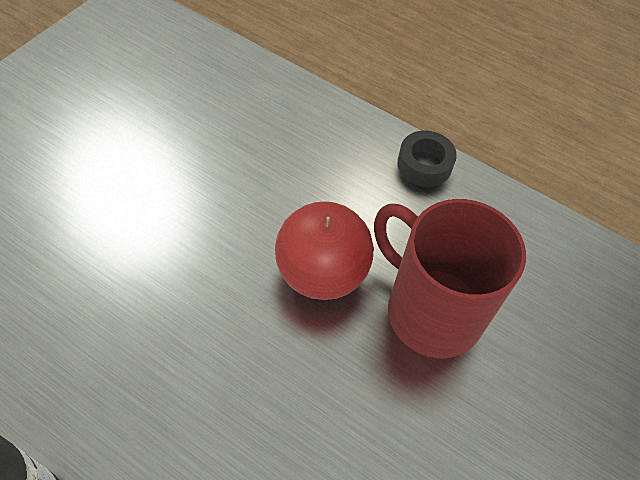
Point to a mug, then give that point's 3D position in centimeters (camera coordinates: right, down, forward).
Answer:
[458, 262], at (11.3, 1.8, 51.8)

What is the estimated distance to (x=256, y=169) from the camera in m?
0.590

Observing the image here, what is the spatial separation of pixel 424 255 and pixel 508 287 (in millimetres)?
103

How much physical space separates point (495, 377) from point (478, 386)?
0.053ft

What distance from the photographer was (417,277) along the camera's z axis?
43.0 cm

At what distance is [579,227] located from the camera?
0.575 metres

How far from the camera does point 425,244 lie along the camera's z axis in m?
0.495

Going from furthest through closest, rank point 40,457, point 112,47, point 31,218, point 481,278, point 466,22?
point 466,22, point 112,47, point 31,218, point 481,278, point 40,457

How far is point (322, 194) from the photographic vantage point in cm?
57.9

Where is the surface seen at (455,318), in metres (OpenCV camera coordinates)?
(0.094, 0.054, 0.439)

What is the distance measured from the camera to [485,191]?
59.1 centimetres

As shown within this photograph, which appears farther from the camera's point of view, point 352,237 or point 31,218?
point 31,218

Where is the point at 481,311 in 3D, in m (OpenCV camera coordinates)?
(0.110, 0.048, 0.431)

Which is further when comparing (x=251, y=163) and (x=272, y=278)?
(x=251, y=163)

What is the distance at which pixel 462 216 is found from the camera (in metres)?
0.468

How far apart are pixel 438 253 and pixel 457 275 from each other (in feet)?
0.110

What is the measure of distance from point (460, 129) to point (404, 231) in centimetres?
133.1

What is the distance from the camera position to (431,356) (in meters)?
0.499
